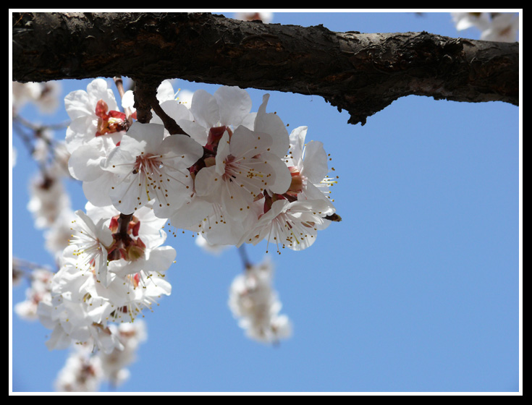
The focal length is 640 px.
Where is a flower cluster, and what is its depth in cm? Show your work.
Location: (184, 194)
Opposite edges: (34, 311), (303, 126)
Apparent size = √((303 - 34)² + (311 - 126)²) = 326 px
Physical size ≈ 9.0 cm
Distance from the camera = focal length × physical size / apparent size = 640 × 9.0 / 326 = 17.7 cm
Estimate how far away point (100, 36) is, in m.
0.15
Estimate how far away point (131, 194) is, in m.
0.17
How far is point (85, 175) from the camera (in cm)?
17.8
